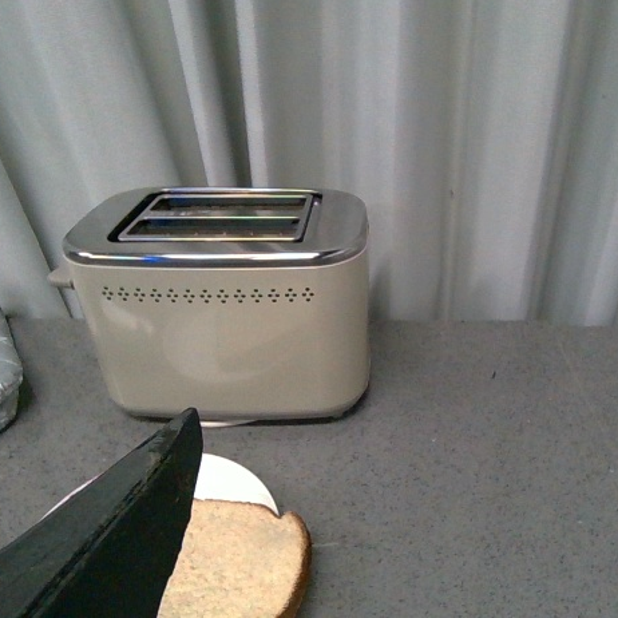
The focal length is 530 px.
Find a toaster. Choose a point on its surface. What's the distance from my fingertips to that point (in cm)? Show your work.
Where the fingertips would meet: pixel (407, 423), depth ≈ 10.0 cm
Toaster: pixel (224, 296), depth ≈ 41.7 cm
Ahead = object depth − fingertip depth = 41.7 − 10.0 = 31.7 cm
Right of the fingertips ≈ -11.9 cm
Down from the fingertips ≈ -2.8 cm
Total distance = √(ahead² + right² + down²) = √(31.7² + (-11.9)² + (-2.8)²) = 34.0 cm
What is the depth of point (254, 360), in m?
0.450
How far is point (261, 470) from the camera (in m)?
0.453
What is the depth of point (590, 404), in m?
0.523
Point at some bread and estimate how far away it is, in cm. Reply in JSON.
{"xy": [245, 558], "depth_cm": 35.0}
